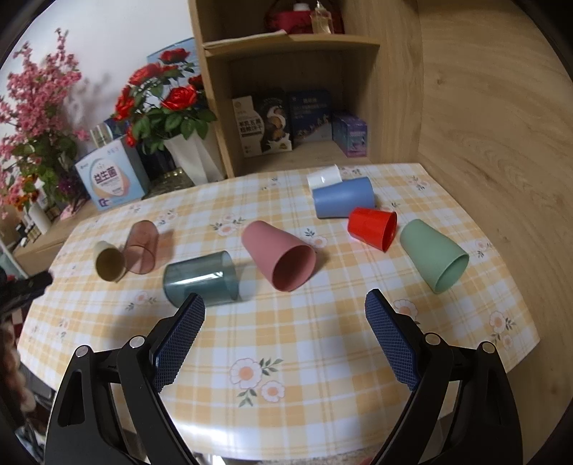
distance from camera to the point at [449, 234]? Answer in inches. 13.1 inches
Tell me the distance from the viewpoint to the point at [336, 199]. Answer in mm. 367 millimeters
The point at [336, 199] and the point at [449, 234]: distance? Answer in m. 0.235 meters
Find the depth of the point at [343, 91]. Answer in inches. 27.0 inches
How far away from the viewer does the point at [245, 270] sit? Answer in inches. 13.3 inches
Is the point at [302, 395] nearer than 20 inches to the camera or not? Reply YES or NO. YES
